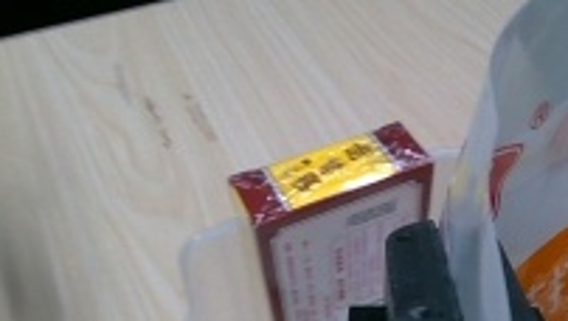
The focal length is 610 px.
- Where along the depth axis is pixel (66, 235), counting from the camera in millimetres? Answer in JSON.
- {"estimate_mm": 344}
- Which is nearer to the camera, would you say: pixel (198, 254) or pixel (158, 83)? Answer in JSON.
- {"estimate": "pixel (198, 254)"}
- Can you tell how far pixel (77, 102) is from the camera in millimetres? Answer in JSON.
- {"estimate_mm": 426}
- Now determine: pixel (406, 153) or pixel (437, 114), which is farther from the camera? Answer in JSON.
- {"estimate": "pixel (437, 114)"}
